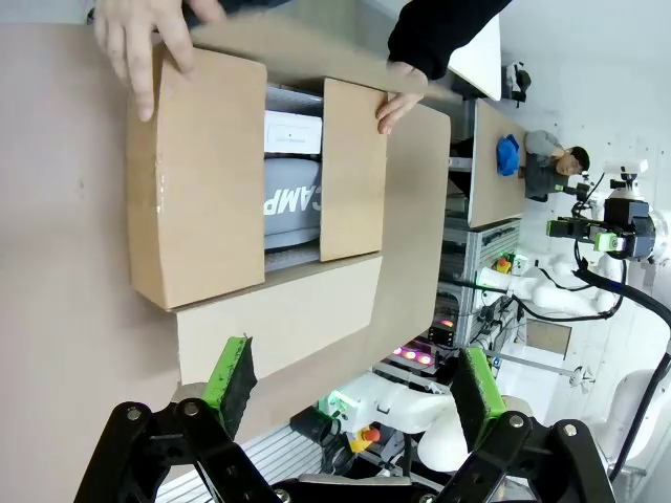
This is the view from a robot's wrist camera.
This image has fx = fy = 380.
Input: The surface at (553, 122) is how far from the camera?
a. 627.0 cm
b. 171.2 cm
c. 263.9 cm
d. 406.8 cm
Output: c. 263.9 cm
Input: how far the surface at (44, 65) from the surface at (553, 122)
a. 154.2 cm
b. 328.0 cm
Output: b. 328.0 cm
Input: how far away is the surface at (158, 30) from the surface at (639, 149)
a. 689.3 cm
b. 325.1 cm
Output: b. 325.1 cm
